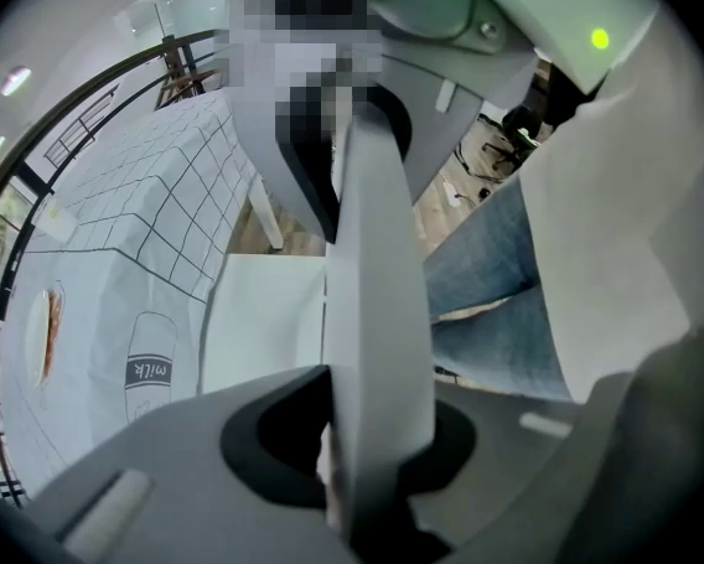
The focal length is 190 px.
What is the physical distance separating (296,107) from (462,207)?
4.879 feet

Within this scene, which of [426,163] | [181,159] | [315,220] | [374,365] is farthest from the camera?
[181,159]

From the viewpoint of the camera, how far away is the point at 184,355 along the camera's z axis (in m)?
0.23

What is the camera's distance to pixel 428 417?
0.05 meters

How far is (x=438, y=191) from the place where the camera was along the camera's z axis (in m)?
1.23

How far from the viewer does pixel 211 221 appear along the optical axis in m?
0.29

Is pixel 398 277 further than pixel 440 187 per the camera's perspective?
No

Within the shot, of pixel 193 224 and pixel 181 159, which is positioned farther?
pixel 193 224

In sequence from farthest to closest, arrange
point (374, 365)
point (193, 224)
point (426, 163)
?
point (193, 224)
point (426, 163)
point (374, 365)

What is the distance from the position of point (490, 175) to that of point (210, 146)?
2154 mm

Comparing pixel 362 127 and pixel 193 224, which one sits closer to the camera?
pixel 362 127

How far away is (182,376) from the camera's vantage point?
223 millimetres

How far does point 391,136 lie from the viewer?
0.266 ft

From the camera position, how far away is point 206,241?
0.941 feet

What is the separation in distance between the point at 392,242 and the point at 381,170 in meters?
0.04

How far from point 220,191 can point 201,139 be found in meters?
0.11

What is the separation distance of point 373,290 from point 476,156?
92.93 inches

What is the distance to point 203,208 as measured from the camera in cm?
26.6

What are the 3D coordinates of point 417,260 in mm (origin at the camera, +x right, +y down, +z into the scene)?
(23, -7, 65)

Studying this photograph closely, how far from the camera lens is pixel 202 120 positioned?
0.679 ft

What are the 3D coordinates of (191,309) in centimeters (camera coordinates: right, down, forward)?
(-27.7, 5.1, 26.0)

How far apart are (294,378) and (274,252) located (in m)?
0.93

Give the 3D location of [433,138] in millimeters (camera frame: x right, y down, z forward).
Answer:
(34, -57, 61)
